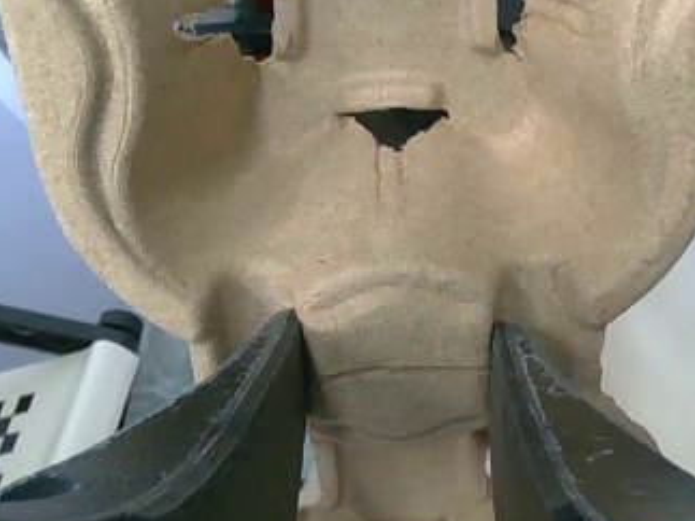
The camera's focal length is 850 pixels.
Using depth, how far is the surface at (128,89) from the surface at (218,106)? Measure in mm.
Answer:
24 millimetres
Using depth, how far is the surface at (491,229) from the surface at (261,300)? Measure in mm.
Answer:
41 millimetres
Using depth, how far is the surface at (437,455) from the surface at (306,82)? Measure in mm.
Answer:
77 millimetres
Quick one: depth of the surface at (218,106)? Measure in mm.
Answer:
146 millimetres
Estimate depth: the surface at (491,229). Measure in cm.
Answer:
14.5 centimetres
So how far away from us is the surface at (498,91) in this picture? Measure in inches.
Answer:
6.1 inches
